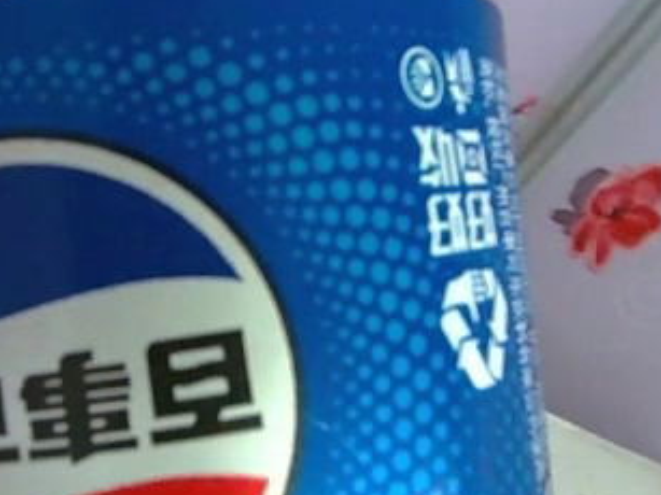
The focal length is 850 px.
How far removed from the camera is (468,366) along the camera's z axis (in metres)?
0.065

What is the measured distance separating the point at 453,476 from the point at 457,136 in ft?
0.083

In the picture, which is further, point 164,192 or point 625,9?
point 625,9

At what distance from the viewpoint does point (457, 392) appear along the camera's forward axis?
64 mm

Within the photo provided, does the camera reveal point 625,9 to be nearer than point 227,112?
No

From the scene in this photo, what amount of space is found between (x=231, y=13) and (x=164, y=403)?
0.026 m

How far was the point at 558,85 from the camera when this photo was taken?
807 mm

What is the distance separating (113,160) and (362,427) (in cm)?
2.5

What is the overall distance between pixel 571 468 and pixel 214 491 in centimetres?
70.2

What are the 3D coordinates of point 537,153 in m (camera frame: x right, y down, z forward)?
(0.198, -0.092, 0.845)

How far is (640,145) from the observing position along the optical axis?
79.5 centimetres

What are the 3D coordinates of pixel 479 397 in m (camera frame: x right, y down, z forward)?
(0.011, 0.011, 0.065)

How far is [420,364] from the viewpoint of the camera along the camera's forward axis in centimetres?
6.2

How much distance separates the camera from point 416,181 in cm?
6.3

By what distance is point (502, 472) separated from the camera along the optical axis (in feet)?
0.217

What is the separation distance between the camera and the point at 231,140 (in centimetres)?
5.6

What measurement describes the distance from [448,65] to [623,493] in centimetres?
72.6

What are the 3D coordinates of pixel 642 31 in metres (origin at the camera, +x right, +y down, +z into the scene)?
(0.270, -0.189, 0.763)

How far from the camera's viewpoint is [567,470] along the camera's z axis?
0.703 m

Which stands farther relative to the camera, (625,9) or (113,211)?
(625,9)
